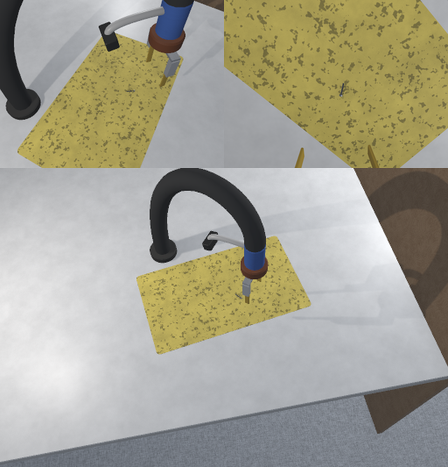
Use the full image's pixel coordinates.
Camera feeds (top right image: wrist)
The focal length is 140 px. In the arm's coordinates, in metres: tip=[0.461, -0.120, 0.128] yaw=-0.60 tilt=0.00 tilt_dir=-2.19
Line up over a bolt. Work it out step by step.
Bolt: pixel (342, 90)
Spot straight below the gripper: (334, 117)
Gap right in the picture ≈ 0.014 m
Gap up in the picture ≈ 0.053 m
Picture right, in the arm's axes = (cos(yaw), sin(yaw)) = (cos(-0.60), sin(-0.60)) = (0.825, -0.565)
Picture up, in the arm's axes = (-sin(yaw), cos(yaw)) = (0.565, 0.825)
Move = gap right × picture right + gap up × picture up = 0.014 × (0.825, -0.565) + 0.053 × (0.565, 0.825) = (0.041, 0.036) m
Goal = tip + move = (0.461, -0.120) + (0.041, 0.036) = (0.502, -0.084) m
Length of the move = √(0.041² + 0.036²) = 0.055 m
Lined up before the move (within 0.02 m)? 0.055 ≥ 0.02, so no
